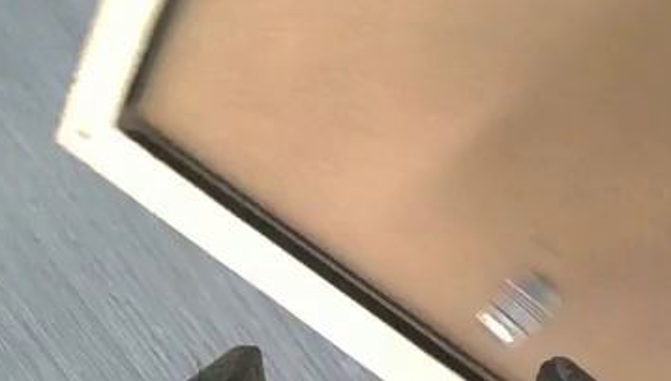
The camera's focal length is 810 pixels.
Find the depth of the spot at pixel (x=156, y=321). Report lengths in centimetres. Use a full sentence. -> The range from the camera to the spot at pixel (x=156, y=321) is 26.6 cm.
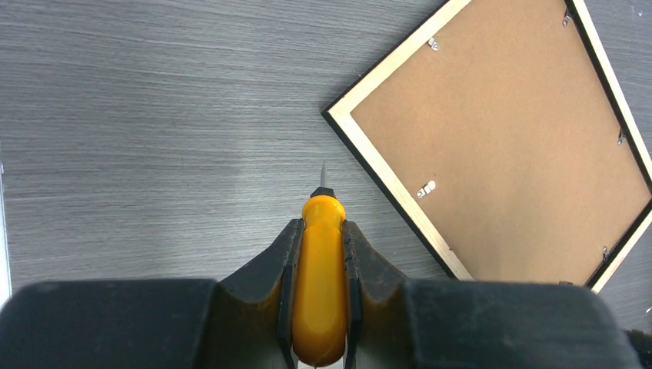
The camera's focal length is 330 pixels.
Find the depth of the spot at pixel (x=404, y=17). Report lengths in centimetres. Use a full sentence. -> The range from the camera to the spot at pixel (x=404, y=17) is 33.2 cm.
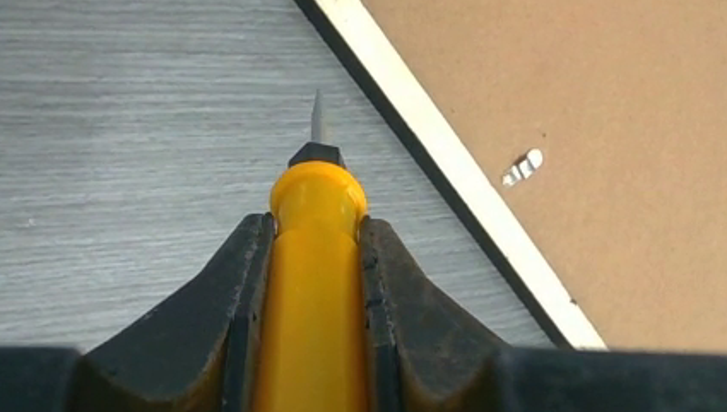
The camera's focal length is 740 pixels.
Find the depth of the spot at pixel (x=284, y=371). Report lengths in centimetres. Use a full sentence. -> The range from the camera to the spot at pixel (x=284, y=371) is 9.7 cm.
